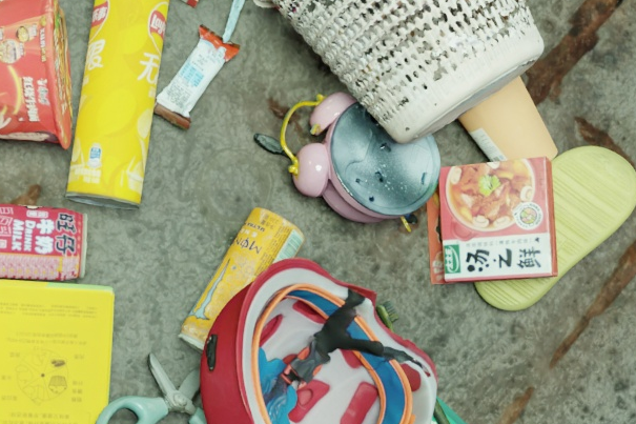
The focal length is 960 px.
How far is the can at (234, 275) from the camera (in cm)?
91.1
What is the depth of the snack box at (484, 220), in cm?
93.7
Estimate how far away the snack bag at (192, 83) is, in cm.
92.4
